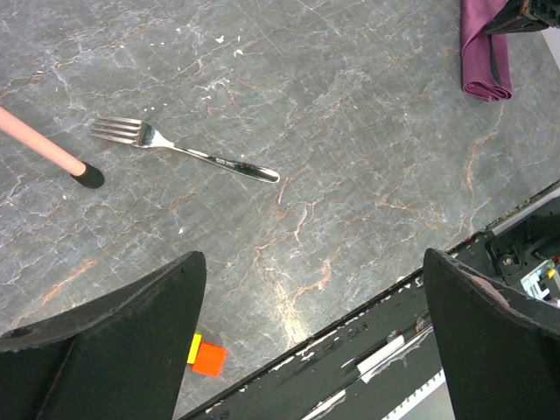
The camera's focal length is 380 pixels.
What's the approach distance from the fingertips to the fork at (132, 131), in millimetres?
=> The fingertips would draw level with the fork at (132, 131) after a forward move of 219 mm.
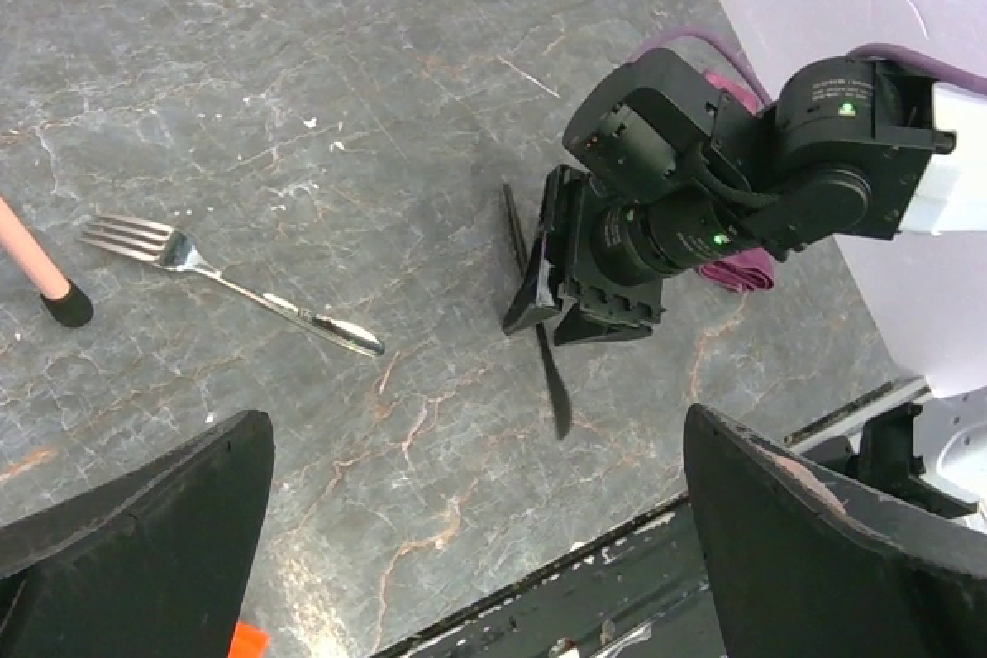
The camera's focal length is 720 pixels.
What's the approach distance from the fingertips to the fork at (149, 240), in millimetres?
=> The fingertips would draw level with the fork at (149, 240) after a forward move of 228 mm.
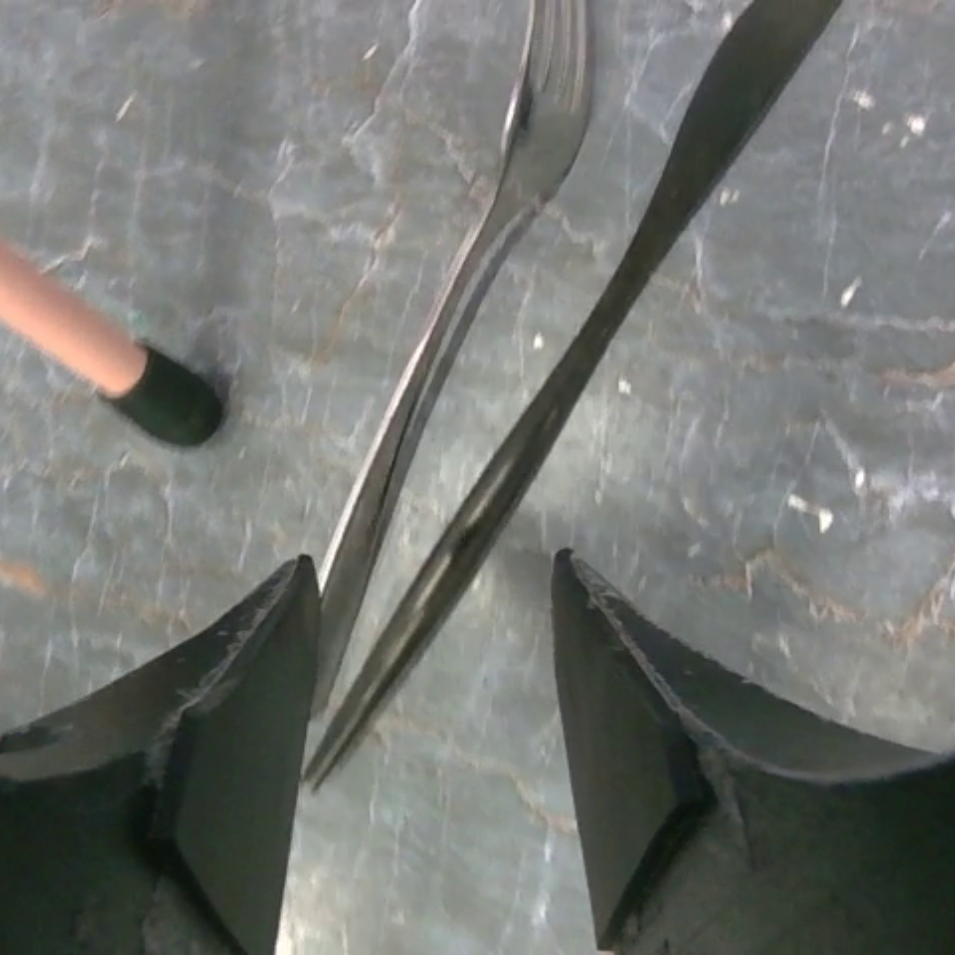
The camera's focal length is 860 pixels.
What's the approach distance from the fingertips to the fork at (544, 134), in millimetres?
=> The fingertips would draw level with the fork at (544, 134) after a forward move of 91 mm.
